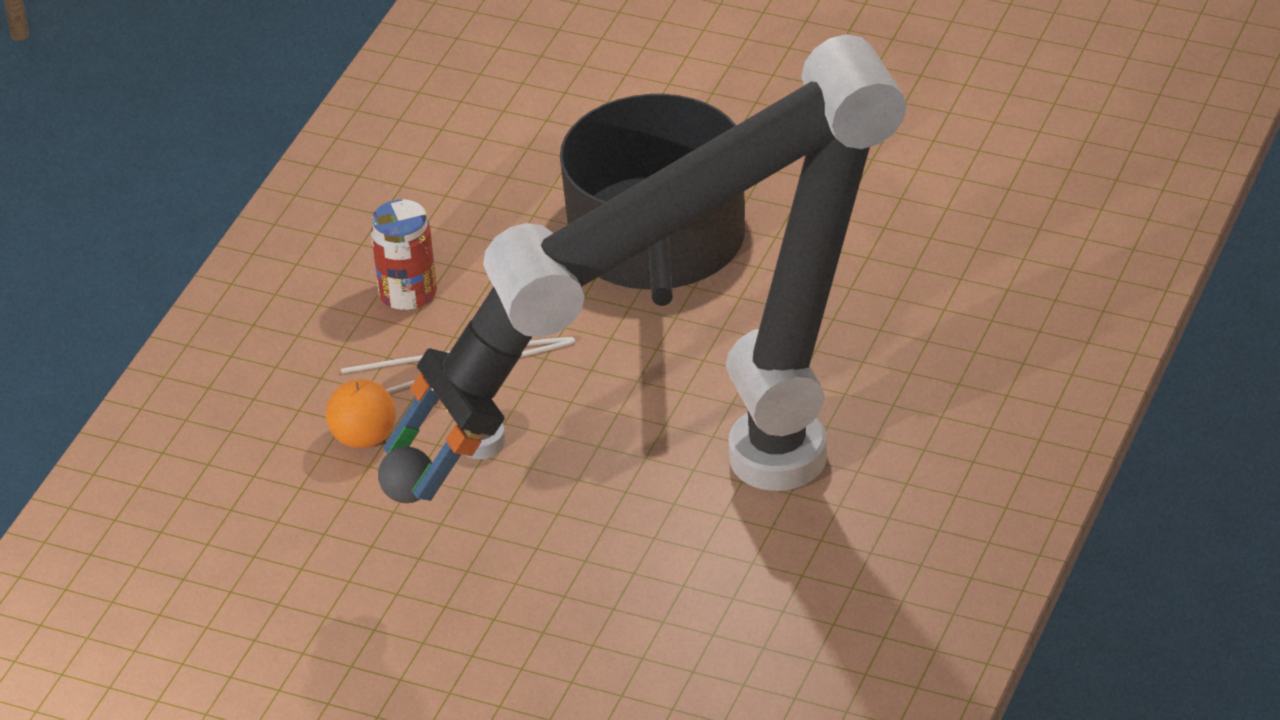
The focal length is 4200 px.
- the ball near (402, 473) range from camera: 13.6 feet
- lens-to-jar near (403, 254) distance: 14.7 feet
- depth order pixel (638, 177) vs pixel (557, 298) - farther: pixel (638, 177)
- pixel (382, 529) depth: 14.1 feet
- depth at pixel (517, 198): 15.4 feet
- camera-to-pixel (608, 183) distance: 15.4 feet
- pixel (1020, 672) depth value: 13.5 feet
